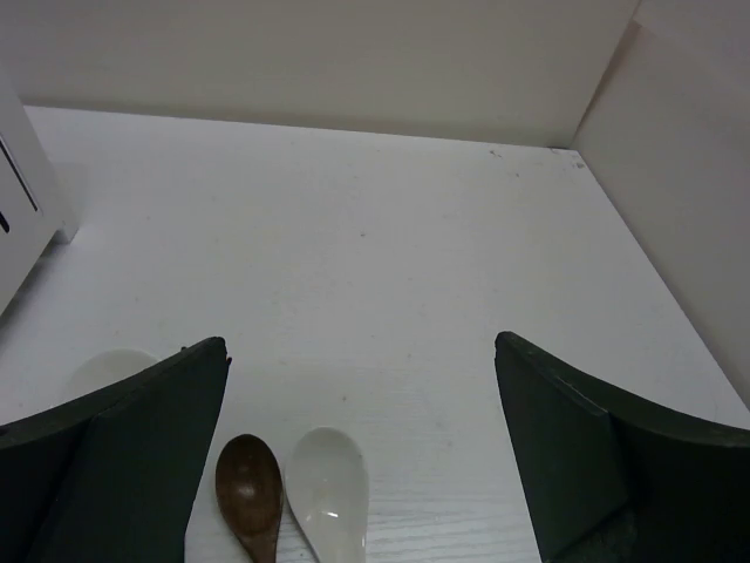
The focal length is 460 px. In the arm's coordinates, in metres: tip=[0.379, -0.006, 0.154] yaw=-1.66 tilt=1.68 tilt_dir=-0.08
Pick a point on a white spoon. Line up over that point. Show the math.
White spoon: pixel (326, 483)
Spot straight below the gripper: (337, 505)
Gap right in the image ≈ -0.007 m
Gap up in the image ≈ 0.010 m
Image right, in the arm's axes = (cos(yaw), sin(yaw)) = (cos(-1.66), sin(-1.66)) = (-0.089, -0.996)
Image up, in the arm's axes = (-sin(yaw), cos(yaw)) = (0.996, -0.089)
Move = gap right × image right + gap up × image up = -0.007 × (-0.089, -0.996) + 0.010 × (0.996, -0.089) = (0.011, 0.006) m
Target = tip + move = (0.379, -0.006) + (0.011, 0.006) = (0.390, 0.000) m
Distance to move = √(0.011² + 0.006²) = 0.013 m
Lined up before the move (within 0.02 m)? 0.013 < 0.02, so yes
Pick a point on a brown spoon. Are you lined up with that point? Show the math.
Brown spoon: pixel (249, 475)
Spot straight below the gripper: (337, 505)
Gap right in the image ≈ -0.047 m
Gap up in the image ≈ 0.007 m
Image right, in the arm's axes = (cos(yaw), sin(yaw)) = (cos(-1.66), sin(-1.66)) = (-0.089, -0.996)
Image up, in the arm's axes = (-sin(yaw), cos(yaw)) = (0.996, -0.089)
Move = gap right × image right + gap up × image up = -0.047 × (-0.089, -0.996) + 0.007 × (0.996, -0.089) = (0.011, 0.046) m
Target = tip + move = (0.379, -0.006) + (0.011, 0.046) = (0.390, 0.040) m
Distance to move = √(0.011² + 0.046²) = 0.047 m
Lined up (within 0.02 m)? 0.047 ≥ 0.02, so no
